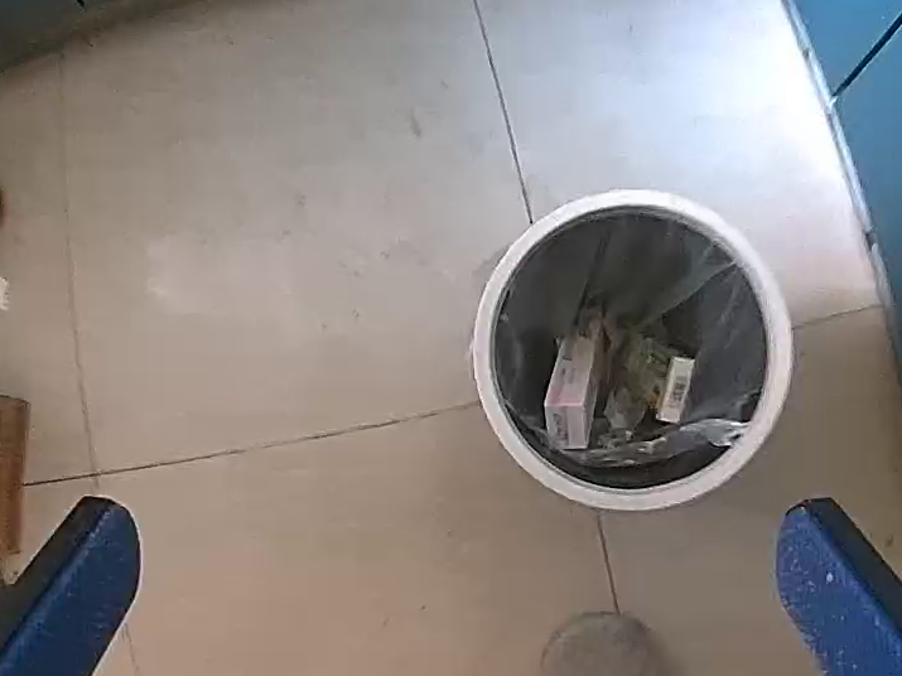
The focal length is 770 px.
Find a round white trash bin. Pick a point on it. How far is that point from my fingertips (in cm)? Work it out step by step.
Where the fingertips would meet: pixel (453, 481), depth ≈ 13.1 cm
Round white trash bin: pixel (549, 254), depth ≈ 62.9 cm
Forward = object depth − fingertip depth = 62.9 − 13.1 = 49.8 cm
Right of the fingertips ≈ 7.8 cm
Down from the fingertips ≈ -5.7 cm
Distance = √(forward² + right² + down²) = √(49.8² + 7.8² + (-5.7)²) = 50.7 cm
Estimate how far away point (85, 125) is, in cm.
91.7
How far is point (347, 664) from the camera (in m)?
0.78
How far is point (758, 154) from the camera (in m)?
0.85
